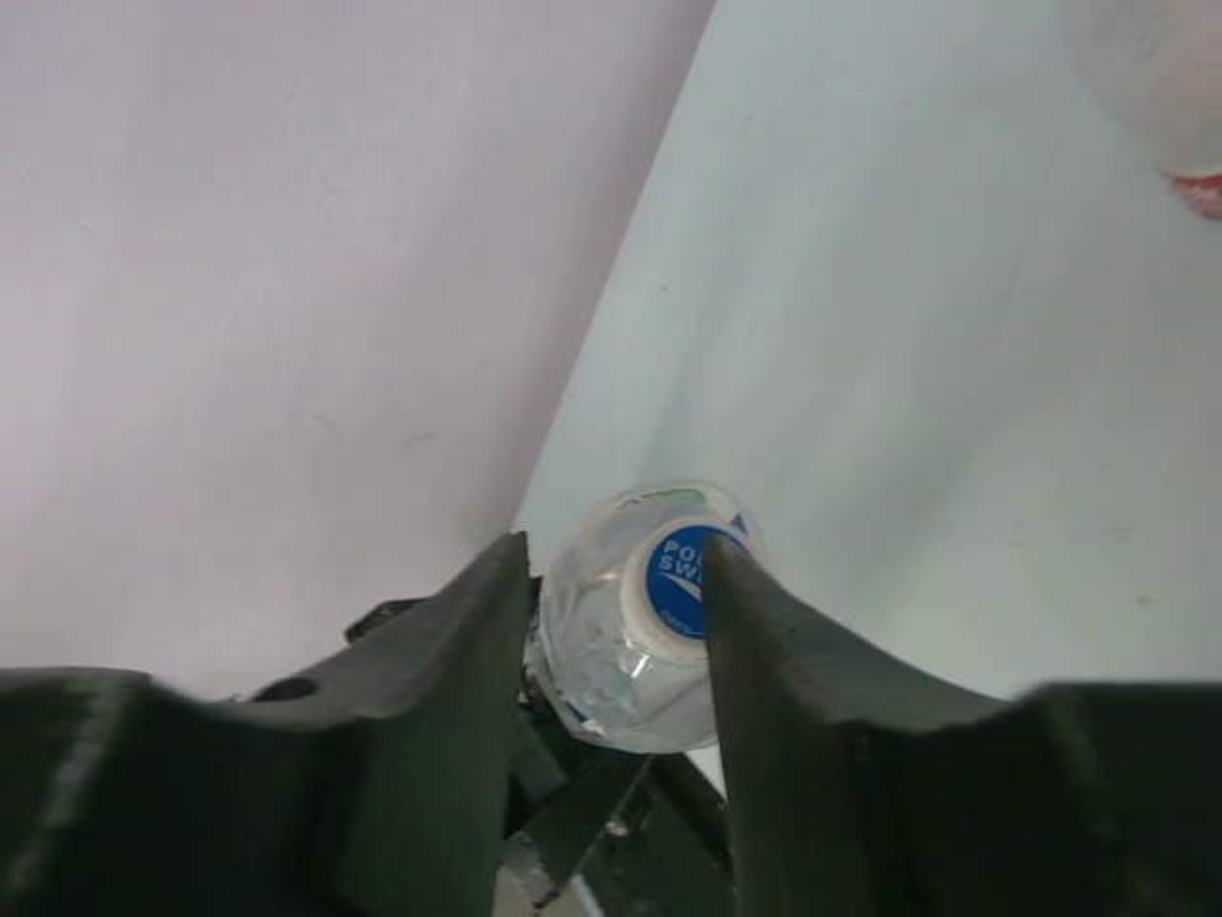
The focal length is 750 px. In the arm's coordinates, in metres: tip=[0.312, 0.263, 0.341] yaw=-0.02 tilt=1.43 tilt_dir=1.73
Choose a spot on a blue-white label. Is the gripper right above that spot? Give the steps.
Blue-white label: at (676, 562)
Spot straight below the gripper: (1193, 697)
Gap right in the image ≈ -0.005 m
Gap up in the image ≈ 0.002 m
Image right, in the arm's axes = (cos(yaw), sin(yaw)) = (cos(-0.02), sin(-0.02)) = (1.000, -0.020)
Image up, in the arm's axes = (-sin(yaw), cos(yaw)) = (0.020, 1.000)
Move = gap right × image right + gap up × image up = -0.005 × (1.000, -0.020) + 0.002 × (0.020, 1.000) = (-0.005, 0.002) m
New position = tip + move = (0.312, 0.263) + (-0.005, 0.002) = (0.307, 0.265) m
Distance to move = √((-0.005)² + 0.002²) = 0.005 m
Lined up (within 0.02 m)? 0.005 < 0.02, so yes
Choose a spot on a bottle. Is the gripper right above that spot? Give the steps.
Bottle: at (617, 658)
Spot straight below the gripper: (1193, 697)
Gap right in the image ≈ -0.033 m
Gap up in the image ≈ -0.014 m, ignoring height (the point only appears above the landing spot because of the viewpoint)
Image right, in the arm's axes = (cos(yaw), sin(yaw)) = (cos(-0.02), sin(-0.02)) = (1.000, -0.020)
Image up, in the arm's axes = (-sin(yaw), cos(yaw)) = (0.020, 1.000)
Move = gap right × image right + gap up × image up = -0.033 × (1.000, -0.020) + (-0.014) × (0.020, 1.000) = (-0.033, -0.013) m
New position = tip + move = (0.312, 0.263) + (-0.033, -0.013) = (0.279, 0.250) m
Distance to move = √((-0.033)² + (-0.013)²) = 0.035 m
Lined up (within 0.02 m)? 0.035 ≥ 0.02, so no
